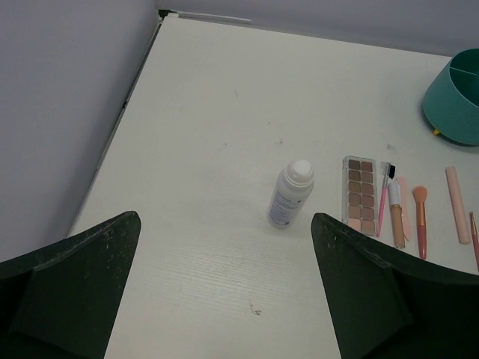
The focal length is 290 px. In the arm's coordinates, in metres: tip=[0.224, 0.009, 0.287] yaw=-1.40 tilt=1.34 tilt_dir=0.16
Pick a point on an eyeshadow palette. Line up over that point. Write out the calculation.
Eyeshadow palette: at (360, 207)
Going straight down, the gripper lands at: (228, 287)
Offset right in the image ≈ 0.204 m
Offset up in the image ≈ 0.119 m
Image right, in the arm's axes = (cos(yaw), sin(yaw)) = (cos(-1.40), sin(-1.40)) = (0.170, -0.985)
Image up, in the arm's axes = (-sin(yaw), cos(yaw)) = (0.985, 0.170)
Move = offset right · image right + offset up · image up = 0.204 · (0.170, -0.985) + 0.119 · (0.985, 0.170) = (0.152, -0.181) m
Goal = tip + move = (0.224, 0.009) + (0.152, -0.181) = (0.376, -0.172) m
Distance to move = √(0.152² + (-0.181)²) = 0.236 m
Lined up already (within 0.02 m)? 0.236 ≥ 0.02, so no
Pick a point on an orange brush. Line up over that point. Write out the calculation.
Orange brush: at (420, 192)
Going straight down, the gripper lands at: (228, 287)
Offset right in the image ≈ 0.305 m
Offset up in the image ≈ 0.144 m
Image right, in the arm's axes = (cos(yaw), sin(yaw)) = (cos(-1.40), sin(-1.40)) = (0.170, -0.985)
Image up, in the arm's axes = (-sin(yaw), cos(yaw)) = (0.985, 0.170)
Move = offset right · image right + offset up · image up = 0.305 · (0.170, -0.985) + 0.144 · (0.985, 0.170) = (0.194, -0.276) m
Goal = tip + move = (0.224, 0.009) + (0.194, -0.276) = (0.418, -0.267) m
Distance to move = √(0.194² + (-0.276)²) = 0.337 m
Lined up already (within 0.02 m)? 0.337 ≥ 0.02, so no
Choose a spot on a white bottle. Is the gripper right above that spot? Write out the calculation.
White bottle: at (295, 182)
Going straight down, the gripper lands at: (228, 287)
Offset right in the image ≈ 0.070 m
Offset up in the image ≈ 0.088 m
Image right, in the arm's axes = (cos(yaw), sin(yaw)) = (cos(-1.40), sin(-1.40)) = (0.170, -0.985)
Image up, in the arm's axes = (-sin(yaw), cos(yaw)) = (0.985, 0.170)
Move = offset right · image right + offset up · image up = 0.070 · (0.170, -0.985) + 0.088 · (0.985, 0.170) = (0.099, -0.054) m
Goal = tip + move = (0.224, 0.009) + (0.099, -0.054) = (0.323, -0.045) m
Distance to move = √(0.099² + (-0.054)²) = 0.113 m
Lined up (within 0.02 m)? 0.113 ≥ 0.02, so no
